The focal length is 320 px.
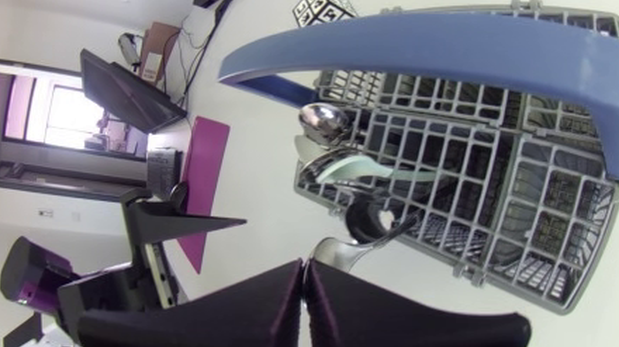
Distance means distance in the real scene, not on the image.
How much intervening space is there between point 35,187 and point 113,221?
813mm

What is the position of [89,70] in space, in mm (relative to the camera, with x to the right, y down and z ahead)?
(-674, -321, 777)

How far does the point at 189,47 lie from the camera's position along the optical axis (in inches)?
42.47

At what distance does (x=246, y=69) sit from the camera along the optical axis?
139 millimetres

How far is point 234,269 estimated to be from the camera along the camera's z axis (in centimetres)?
56.4

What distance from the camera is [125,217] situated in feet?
0.705

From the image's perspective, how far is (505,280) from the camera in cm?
12.4

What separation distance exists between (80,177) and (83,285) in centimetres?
414.2

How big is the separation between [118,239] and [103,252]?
0.205 metres

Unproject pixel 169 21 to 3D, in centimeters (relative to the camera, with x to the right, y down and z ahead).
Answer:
(-91.6, -100.5, 179.2)

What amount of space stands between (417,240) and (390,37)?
0.390 ft

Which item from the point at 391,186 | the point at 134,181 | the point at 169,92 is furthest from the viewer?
the point at 134,181

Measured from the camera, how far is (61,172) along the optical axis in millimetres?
3118

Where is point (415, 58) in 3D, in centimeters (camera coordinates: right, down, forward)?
(2.6, -2.9, 7.3)

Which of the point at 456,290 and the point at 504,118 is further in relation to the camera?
the point at 456,290

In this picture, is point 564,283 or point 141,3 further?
point 141,3

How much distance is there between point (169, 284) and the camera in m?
0.227

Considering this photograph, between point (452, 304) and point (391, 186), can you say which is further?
point (452, 304)

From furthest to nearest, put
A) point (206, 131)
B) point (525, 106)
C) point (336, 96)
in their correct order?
point (206, 131) → point (336, 96) → point (525, 106)

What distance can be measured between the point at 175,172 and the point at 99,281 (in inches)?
29.23

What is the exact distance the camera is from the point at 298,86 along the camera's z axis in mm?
233

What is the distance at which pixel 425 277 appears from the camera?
27.9 cm

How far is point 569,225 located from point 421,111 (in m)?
0.103
